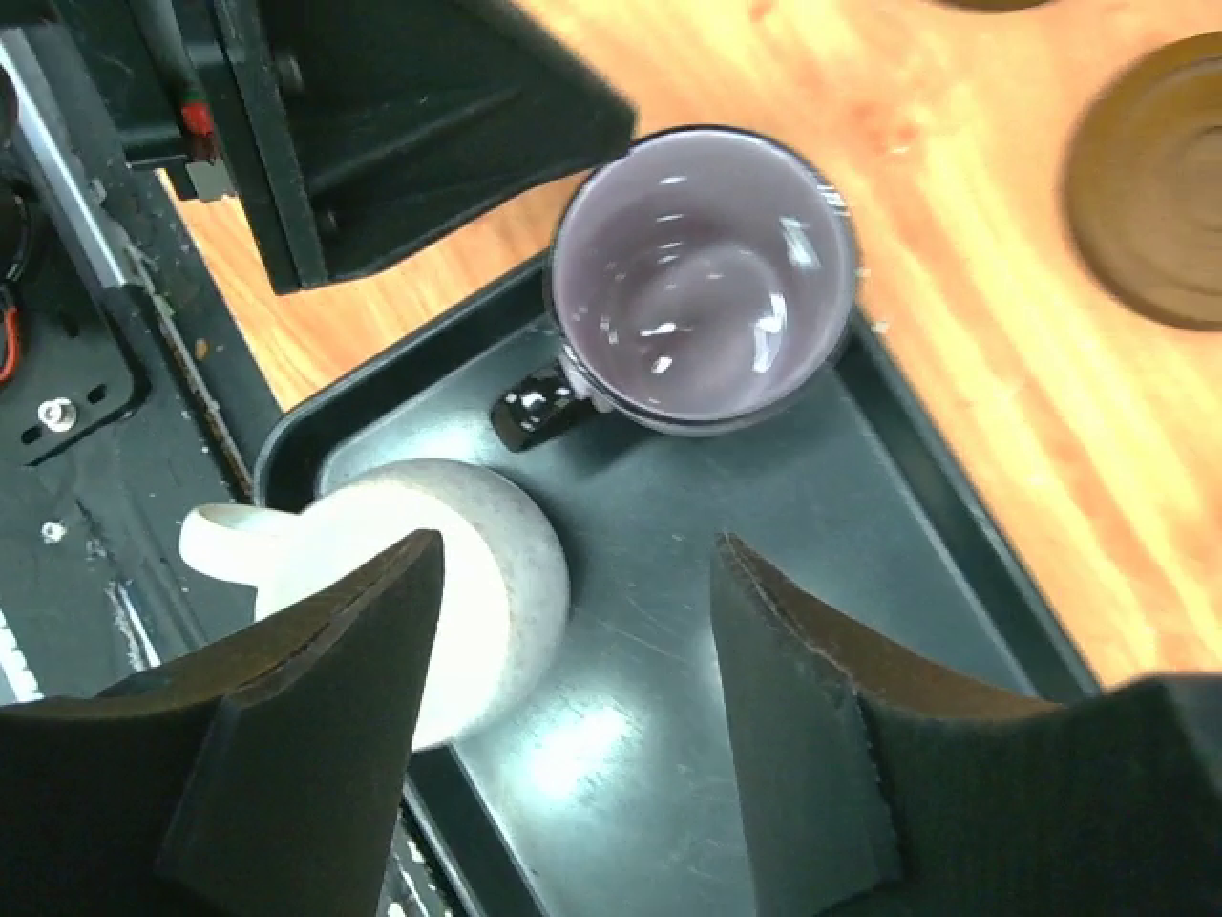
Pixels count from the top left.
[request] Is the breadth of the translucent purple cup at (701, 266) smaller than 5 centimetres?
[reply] no
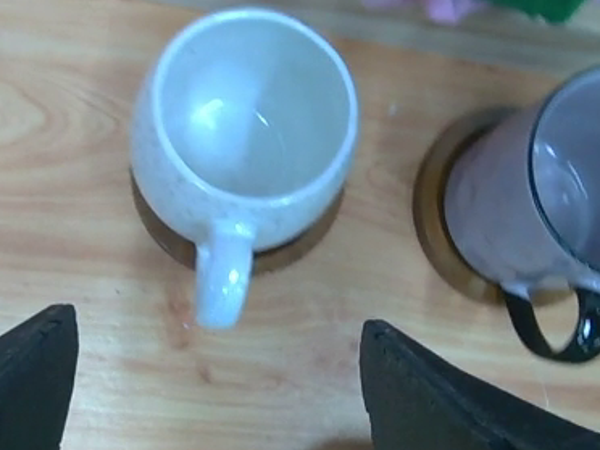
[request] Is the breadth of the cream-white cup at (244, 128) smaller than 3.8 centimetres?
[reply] no
